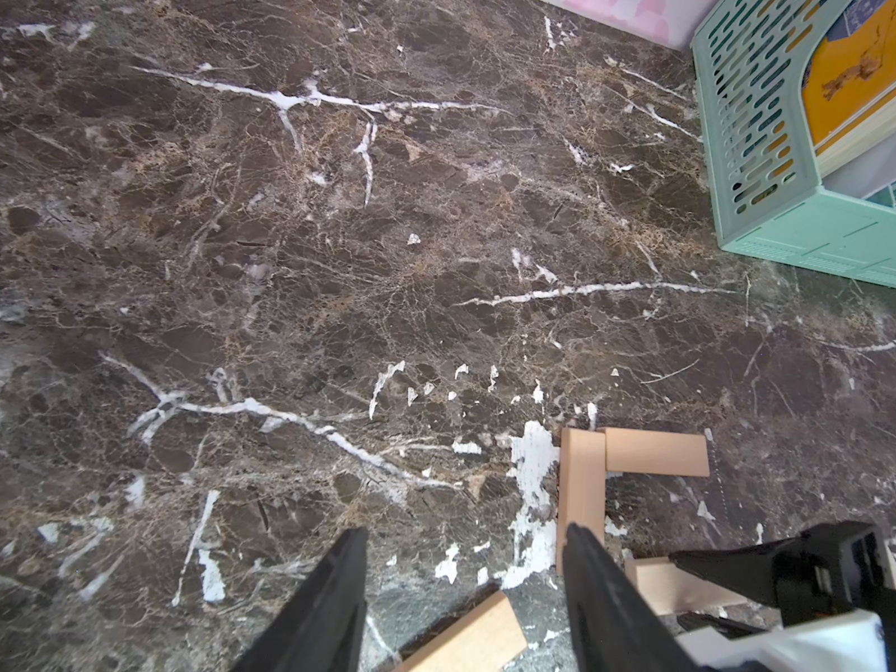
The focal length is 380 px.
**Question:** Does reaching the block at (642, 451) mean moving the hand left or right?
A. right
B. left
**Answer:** A.

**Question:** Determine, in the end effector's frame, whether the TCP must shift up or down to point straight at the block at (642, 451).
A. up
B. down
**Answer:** B.

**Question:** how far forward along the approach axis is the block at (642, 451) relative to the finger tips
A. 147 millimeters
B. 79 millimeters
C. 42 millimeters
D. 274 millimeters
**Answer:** A.

